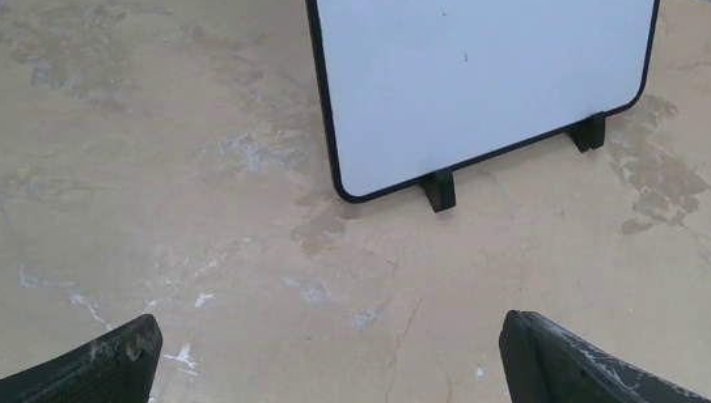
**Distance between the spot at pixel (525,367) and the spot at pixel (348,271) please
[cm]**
26.7 cm.

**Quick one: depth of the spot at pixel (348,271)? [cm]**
39.6 cm.

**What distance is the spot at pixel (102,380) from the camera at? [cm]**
11.0 cm.

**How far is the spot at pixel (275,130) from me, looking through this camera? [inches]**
17.5 in.

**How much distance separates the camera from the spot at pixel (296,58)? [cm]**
48.2 cm.

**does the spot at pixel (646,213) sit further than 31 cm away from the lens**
Yep.

